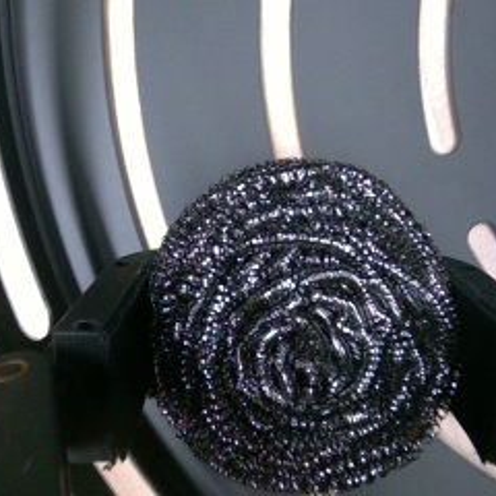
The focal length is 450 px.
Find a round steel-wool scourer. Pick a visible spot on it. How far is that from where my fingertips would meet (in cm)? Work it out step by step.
Where the fingertips would meet: pixel (278, 273), depth ≈ 11.2 cm
Round steel-wool scourer: pixel (306, 335), depth ≈ 6.9 cm
Ahead = object depth - fingertip depth = 6.9 - 11.2 = -4.3 cm
Right of the fingertips ≈ 0.1 cm
Down from the fingertips ≈ 0.7 cm
Distance = sqrt(ahead^2 + right^2 + down^2) = sqrt((-4.3)^2 + 0.1^2 + 0.7^2) = 4.4 cm
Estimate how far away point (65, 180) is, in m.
0.121
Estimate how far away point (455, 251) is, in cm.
12.3
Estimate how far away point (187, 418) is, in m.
0.075
